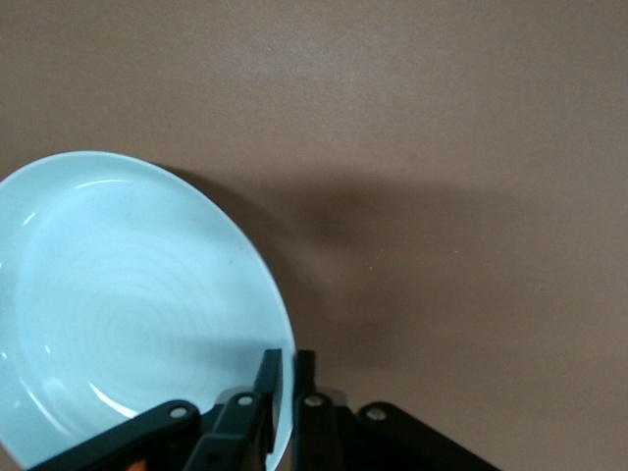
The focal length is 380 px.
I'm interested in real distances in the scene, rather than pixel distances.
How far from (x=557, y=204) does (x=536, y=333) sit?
68 mm

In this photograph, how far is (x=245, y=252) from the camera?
0.543ft

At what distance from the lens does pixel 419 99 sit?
0.172 meters

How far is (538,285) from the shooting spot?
191 millimetres

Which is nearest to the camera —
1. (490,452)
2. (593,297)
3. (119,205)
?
(119,205)

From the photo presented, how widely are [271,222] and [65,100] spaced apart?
11.3 cm

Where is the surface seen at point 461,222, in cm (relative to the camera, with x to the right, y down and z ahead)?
(7.1, -0.7, 18.5)

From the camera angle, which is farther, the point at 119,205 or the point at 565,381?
the point at 565,381

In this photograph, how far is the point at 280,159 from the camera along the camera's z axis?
18.1 cm

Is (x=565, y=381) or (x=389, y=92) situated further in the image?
(x=565, y=381)

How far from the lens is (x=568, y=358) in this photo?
0.200m

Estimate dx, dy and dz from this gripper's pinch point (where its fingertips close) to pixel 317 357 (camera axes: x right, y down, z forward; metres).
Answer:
(0.011, 0.006, 0.042)

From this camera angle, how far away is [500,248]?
0.187 metres

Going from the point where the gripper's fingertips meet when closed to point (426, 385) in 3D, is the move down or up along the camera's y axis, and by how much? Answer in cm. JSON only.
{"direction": "down", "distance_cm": 2.2}

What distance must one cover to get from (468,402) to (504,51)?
179 millimetres

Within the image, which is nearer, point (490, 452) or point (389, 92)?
point (389, 92)

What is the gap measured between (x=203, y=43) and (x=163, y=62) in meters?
0.021

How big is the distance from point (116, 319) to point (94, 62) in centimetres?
12.1

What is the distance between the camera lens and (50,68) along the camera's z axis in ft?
0.573

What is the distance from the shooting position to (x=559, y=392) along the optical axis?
205mm

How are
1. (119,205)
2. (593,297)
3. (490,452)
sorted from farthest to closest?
(490,452) → (593,297) → (119,205)

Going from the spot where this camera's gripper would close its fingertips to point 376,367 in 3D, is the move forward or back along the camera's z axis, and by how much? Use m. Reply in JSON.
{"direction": "forward", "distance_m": 0.042}

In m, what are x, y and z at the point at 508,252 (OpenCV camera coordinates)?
(0.096, 0.008, 0.188)

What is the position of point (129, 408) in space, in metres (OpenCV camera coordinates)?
(-0.094, 0.086, 0.189)

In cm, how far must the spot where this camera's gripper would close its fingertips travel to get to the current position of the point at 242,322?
3.2

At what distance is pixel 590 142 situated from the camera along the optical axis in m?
0.174

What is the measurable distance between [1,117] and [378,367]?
0.226 m
